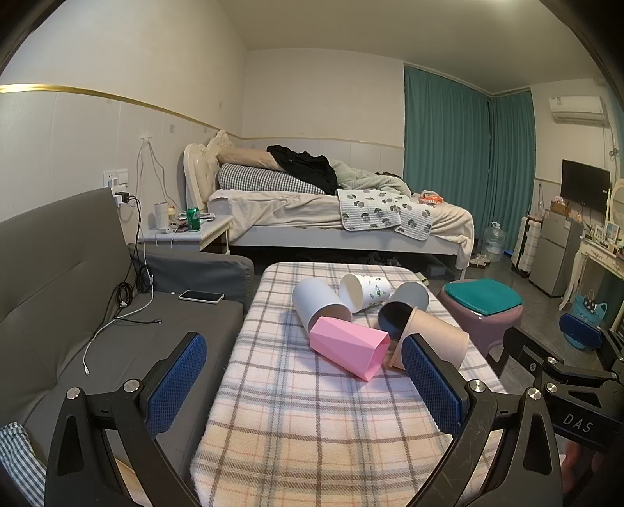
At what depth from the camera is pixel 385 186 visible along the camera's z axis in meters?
1.781

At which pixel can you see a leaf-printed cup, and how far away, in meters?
(365, 291), 0.403 meters

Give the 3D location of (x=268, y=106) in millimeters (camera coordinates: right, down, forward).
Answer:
(-432, -2017, 2496)

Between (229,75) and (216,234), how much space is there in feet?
6.443

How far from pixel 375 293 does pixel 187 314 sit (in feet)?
2.007

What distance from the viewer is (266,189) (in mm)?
1624

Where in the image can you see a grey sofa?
(78,293)

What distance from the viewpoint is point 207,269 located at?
0.838 meters

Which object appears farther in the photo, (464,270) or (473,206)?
(473,206)

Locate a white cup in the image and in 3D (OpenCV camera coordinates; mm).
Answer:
[320,308], at (24, 56, 325)

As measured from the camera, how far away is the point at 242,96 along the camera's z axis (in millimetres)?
2377

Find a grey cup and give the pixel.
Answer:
(404,308)

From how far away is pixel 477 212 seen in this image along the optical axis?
294.8cm

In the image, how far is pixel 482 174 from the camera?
2.722 m

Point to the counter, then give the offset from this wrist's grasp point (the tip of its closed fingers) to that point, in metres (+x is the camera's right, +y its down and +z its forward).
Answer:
[312, 429], offset (0.011, 0.137, 0.083)

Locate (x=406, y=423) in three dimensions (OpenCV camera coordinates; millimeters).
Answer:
(118, 177, 211)

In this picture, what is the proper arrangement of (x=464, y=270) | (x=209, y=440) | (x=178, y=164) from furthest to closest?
(x=464, y=270) → (x=178, y=164) → (x=209, y=440)

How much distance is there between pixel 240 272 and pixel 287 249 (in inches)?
36.21

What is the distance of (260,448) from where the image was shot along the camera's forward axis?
0.188 metres

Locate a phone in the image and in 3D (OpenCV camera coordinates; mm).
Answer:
(201, 296), at (-374, 109, 828)

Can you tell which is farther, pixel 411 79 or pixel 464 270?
pixel 411 79

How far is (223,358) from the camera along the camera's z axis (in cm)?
60.1

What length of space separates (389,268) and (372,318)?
27.2 cm
